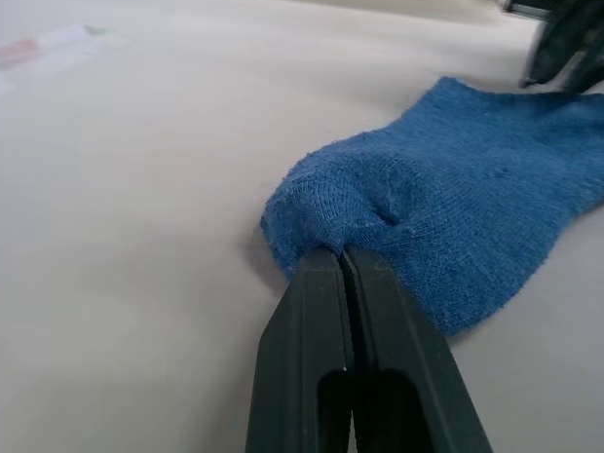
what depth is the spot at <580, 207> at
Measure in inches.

Depth: 5.2 in.

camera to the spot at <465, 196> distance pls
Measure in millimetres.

The depth is 113 mm.

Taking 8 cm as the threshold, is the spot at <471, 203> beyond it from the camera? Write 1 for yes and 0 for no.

1

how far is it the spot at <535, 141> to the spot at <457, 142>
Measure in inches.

Straight line: 1.5 in.

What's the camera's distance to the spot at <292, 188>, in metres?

Approximately 0.104 m.

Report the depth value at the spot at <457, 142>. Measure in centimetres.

About 15.5 cm.

